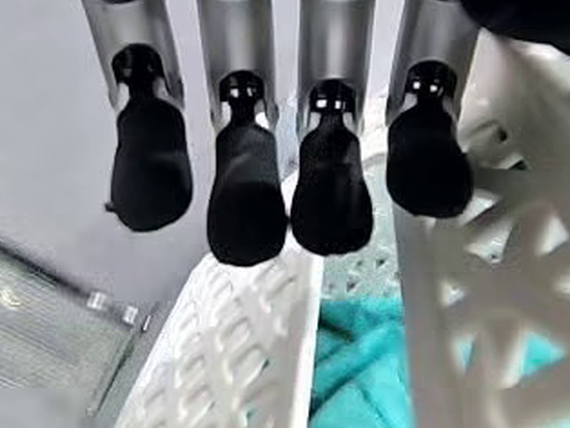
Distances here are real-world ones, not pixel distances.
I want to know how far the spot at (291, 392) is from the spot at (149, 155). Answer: Best guess: 5 cm.
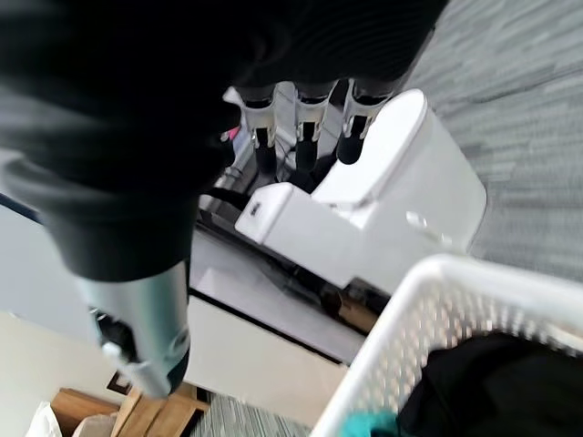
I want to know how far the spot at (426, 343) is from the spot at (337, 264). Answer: Best guess: 40 cm.
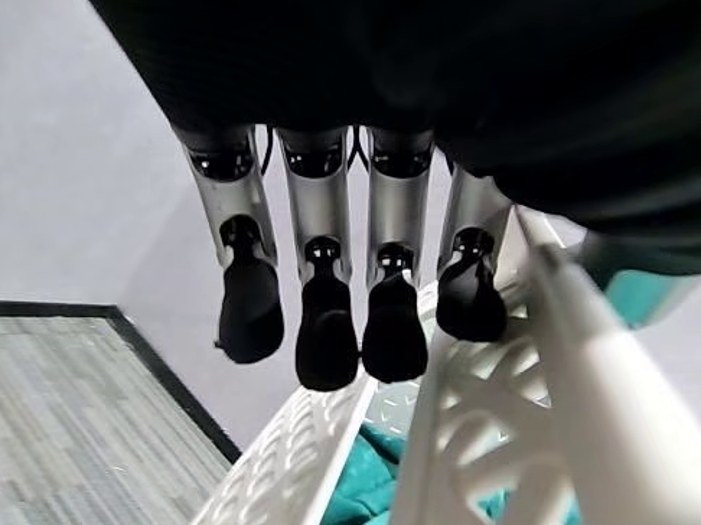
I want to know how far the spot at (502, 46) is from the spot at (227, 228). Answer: Best guess: 8 cm.
